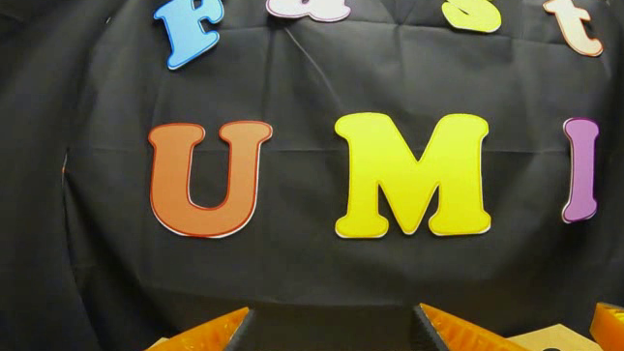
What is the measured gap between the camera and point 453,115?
1.971 feet

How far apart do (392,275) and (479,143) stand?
371 mm

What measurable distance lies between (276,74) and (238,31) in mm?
176

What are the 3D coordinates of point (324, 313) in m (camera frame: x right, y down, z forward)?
(0.021, 0.331, 0.593)

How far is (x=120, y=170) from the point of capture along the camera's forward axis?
646 mm

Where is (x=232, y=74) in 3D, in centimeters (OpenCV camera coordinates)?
(-18.2, -25.6, 64.9)

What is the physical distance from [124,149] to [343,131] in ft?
1.707

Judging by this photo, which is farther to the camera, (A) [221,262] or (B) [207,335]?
(A) [221,262]

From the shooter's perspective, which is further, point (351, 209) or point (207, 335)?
point (351, 209)

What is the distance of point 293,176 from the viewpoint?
0.611m

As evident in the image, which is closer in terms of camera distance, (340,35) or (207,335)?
(207,335)

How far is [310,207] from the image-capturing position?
1.990 feet

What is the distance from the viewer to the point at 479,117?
1.976ft

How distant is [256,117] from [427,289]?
0.553m

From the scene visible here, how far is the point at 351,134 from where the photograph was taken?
1.980 feet

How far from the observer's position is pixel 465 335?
96 millimetres

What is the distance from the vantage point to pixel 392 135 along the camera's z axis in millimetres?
601

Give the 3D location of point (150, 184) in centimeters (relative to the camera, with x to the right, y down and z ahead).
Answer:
(-37.0, 1.9, 64.0)

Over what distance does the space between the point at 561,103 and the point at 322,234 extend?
0.716 metres

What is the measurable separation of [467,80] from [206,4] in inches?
27.30

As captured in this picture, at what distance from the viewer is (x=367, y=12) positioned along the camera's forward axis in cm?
63.4
